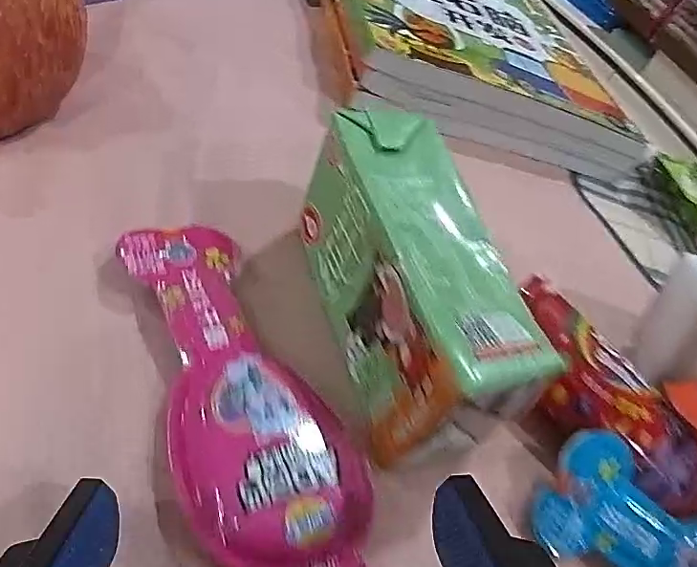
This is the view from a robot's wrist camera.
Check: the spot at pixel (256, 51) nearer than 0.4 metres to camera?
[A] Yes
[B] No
[A]
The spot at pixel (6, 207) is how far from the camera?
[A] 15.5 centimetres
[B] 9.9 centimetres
[A]
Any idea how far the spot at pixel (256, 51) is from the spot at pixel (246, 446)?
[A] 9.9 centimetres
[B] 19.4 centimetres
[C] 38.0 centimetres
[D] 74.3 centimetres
[B]
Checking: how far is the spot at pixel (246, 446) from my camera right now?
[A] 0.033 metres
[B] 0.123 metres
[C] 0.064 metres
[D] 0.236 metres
[B]
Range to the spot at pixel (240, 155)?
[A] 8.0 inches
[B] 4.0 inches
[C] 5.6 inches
[A]
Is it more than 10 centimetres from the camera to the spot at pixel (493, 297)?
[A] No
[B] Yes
[B]
